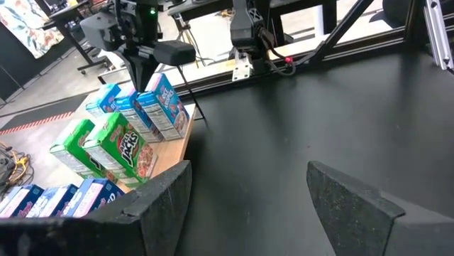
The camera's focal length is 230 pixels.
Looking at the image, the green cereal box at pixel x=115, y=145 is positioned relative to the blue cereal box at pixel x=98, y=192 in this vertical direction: up.
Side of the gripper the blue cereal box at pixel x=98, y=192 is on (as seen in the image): left
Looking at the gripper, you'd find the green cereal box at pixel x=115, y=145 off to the left in this shot.
